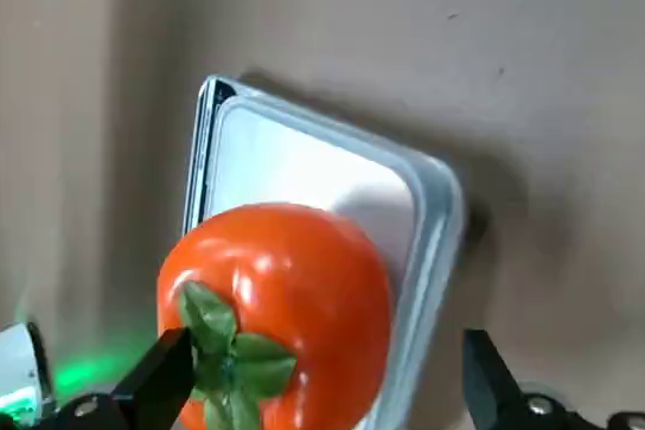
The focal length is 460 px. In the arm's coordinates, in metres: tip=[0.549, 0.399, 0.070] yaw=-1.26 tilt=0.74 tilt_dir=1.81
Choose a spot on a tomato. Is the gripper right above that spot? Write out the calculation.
Tomato: at (291, 301)
Going straight down, the gripper lands at: (330, 333)
Offset right in the image ≈ 0.003 m
Offset up in the image ≈ 0.017 m
Image right, in the arm's axes = (cos(yaw), sin(yaw)) = (cos(-1.26), sin(-1.26)) = (0.306, -0.952)
Image up, in the arm's axes = (-sin(yaw), cos(yaw)) = (0.952, 0.306)
Move = offset right × image right + offset up × image up = 0.003 × (0.306, -0.952) + 0.017 × (0.952, 0.306) = (0.017, 0.002) m
New position = tip + move = (0.549, 0.399) + (0.017, 0.002) = (0.566, 0.401) m
Distance to move = √(0.017² + 0.002²) = 0.017 m
Lined up (within 0.02 m)? 0.017 < 0.02, so yes
